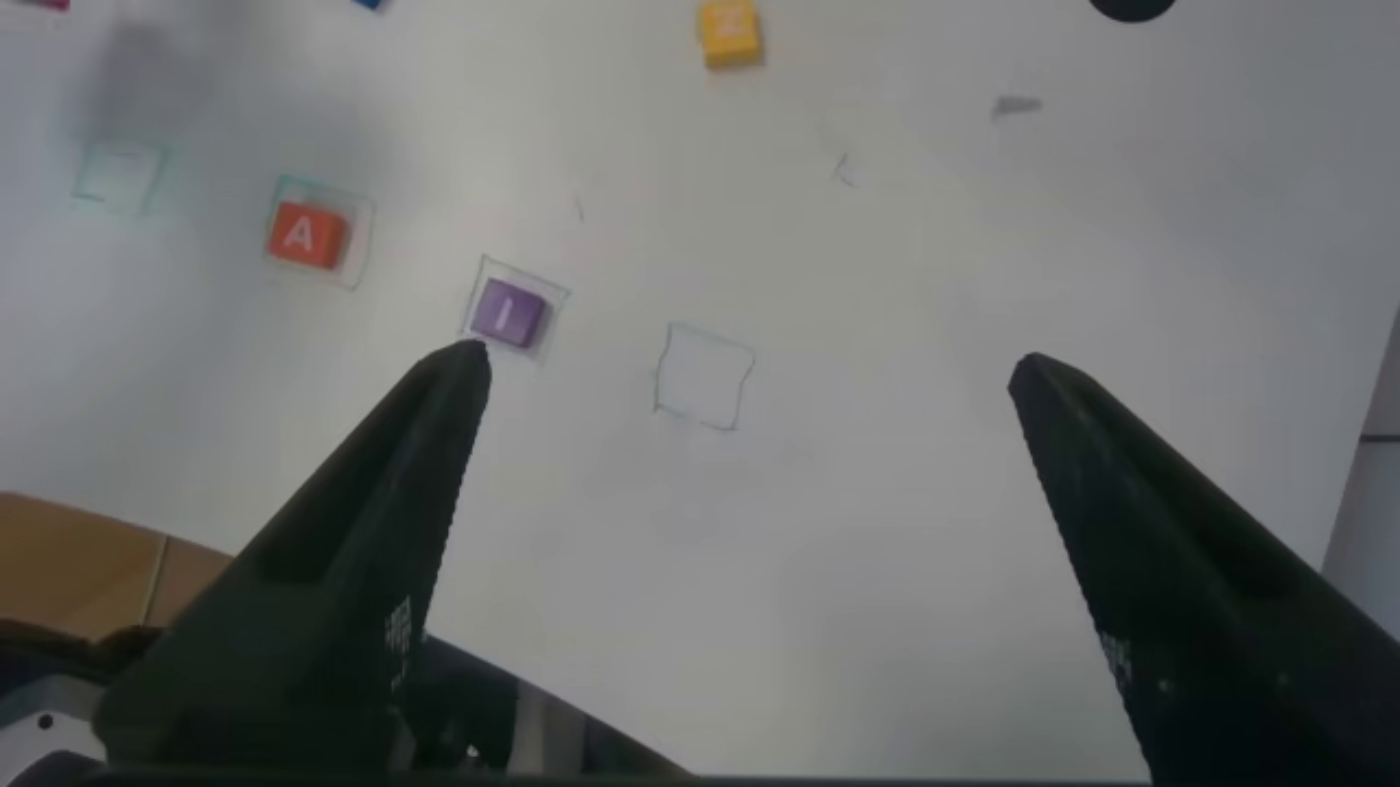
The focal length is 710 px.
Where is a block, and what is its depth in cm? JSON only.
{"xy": [309, 228], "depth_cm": 37.9}
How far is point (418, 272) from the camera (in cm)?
39.4
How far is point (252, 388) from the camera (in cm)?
39.1
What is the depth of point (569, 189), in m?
0.396
